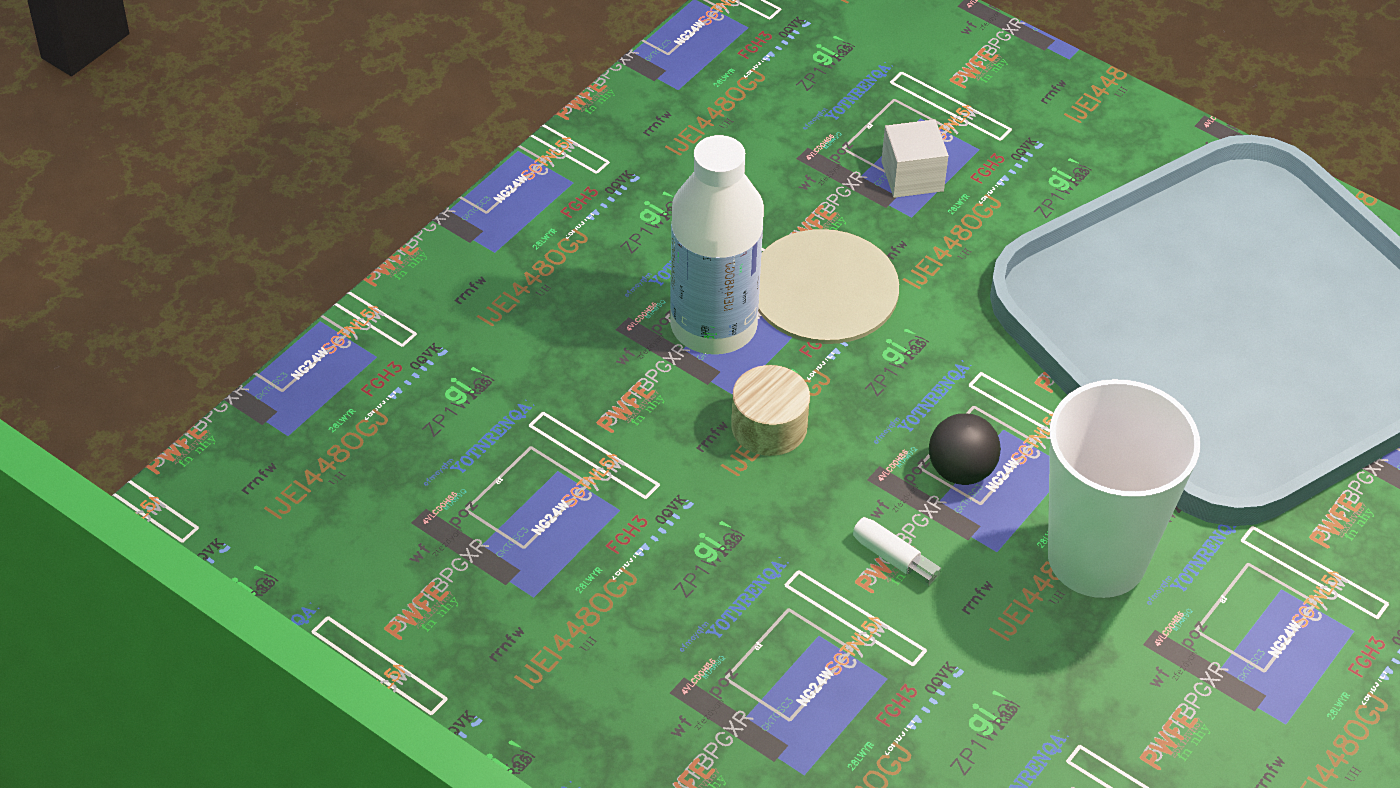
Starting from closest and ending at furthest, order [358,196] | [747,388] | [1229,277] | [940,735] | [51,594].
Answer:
[51,594] < [940,735] < [747,388] < [1229,277] < [358,196]

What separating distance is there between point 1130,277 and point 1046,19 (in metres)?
1.472

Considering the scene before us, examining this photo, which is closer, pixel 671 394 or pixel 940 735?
pixel 940 735

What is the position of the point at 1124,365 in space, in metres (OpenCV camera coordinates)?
(0.264, -0.018, 1.618)

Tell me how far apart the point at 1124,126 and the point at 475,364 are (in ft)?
1.573

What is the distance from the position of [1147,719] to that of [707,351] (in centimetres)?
36.2

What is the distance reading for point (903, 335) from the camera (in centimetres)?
163.5

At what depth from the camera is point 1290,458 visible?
1573mm

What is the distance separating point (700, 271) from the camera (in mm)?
1565

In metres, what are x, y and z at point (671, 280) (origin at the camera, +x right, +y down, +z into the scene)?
(-0.018, -0.070, 1.602)

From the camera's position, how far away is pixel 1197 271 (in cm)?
167.0

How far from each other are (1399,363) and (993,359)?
0.254 meters

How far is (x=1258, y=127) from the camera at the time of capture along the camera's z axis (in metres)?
2.973

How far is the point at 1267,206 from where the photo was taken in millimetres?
1709

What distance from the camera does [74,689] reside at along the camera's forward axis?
1.298 m

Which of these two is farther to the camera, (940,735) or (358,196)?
(358,196)

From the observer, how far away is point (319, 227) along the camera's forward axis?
284.6 centimetres
